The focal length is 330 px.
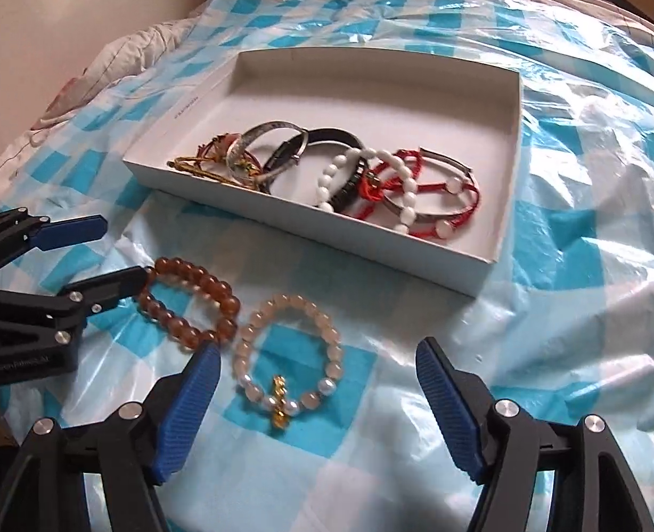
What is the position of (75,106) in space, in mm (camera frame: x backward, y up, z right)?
(-433, 305, -481)

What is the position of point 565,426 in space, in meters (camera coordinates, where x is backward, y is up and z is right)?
(-0.065, -0.045, 0.067)

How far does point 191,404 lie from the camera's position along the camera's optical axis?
0.084 metres

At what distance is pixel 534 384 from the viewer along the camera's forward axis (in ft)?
0.379

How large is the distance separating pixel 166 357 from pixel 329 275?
9.9 centimetres

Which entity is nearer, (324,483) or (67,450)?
(67,450)

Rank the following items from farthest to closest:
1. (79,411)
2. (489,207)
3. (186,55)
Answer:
(186,55) → (489,207) → (79,411)

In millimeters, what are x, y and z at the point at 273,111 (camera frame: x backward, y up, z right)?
(-269, 139, -48)

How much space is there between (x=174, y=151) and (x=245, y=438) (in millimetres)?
263

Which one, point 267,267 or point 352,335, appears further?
point 267,267

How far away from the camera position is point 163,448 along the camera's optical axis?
62 millimetres

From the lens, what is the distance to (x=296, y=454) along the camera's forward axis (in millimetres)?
116

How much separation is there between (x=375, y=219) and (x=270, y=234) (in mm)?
63

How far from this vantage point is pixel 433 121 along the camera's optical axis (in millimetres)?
219

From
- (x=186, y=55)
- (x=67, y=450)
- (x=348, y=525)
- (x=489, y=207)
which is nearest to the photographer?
(x=67, y=450)

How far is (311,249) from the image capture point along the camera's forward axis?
0.603 ft

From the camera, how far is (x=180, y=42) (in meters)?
0.549

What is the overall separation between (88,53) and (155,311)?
83.8cm

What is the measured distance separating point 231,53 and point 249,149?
27.3 cm

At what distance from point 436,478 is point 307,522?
0.162ft

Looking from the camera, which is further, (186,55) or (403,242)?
(186,55)

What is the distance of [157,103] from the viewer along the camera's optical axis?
1.063 feet

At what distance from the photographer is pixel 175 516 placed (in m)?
0.090
